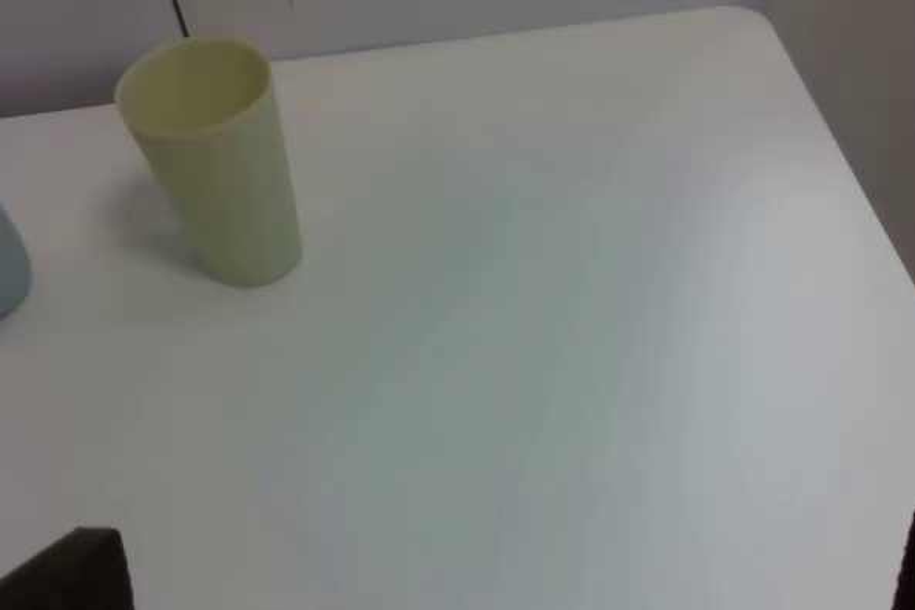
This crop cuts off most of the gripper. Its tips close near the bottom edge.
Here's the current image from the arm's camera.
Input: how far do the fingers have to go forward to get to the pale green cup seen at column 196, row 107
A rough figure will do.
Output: ~42 cm
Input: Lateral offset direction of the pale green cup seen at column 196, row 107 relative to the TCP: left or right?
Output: left
